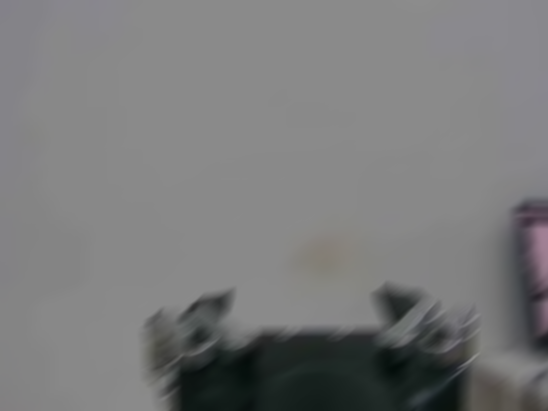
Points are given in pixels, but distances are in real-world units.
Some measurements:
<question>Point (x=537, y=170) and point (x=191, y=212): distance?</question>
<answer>around 0.684 m</answer>
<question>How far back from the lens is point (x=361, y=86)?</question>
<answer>around 0.715 m</answer>
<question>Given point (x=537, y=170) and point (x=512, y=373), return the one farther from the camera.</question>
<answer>point (x=537, y=170)</answer>
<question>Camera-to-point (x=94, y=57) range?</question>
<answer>around 0.690 m</answer>
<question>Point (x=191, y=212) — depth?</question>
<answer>around 0.666 m</answer>
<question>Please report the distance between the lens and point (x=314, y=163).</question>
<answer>around 0.690 m</answer>
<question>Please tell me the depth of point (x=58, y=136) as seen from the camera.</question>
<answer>around 0.668 m</answer>
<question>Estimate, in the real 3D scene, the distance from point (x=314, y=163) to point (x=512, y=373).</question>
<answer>around 0.454 m</answer>
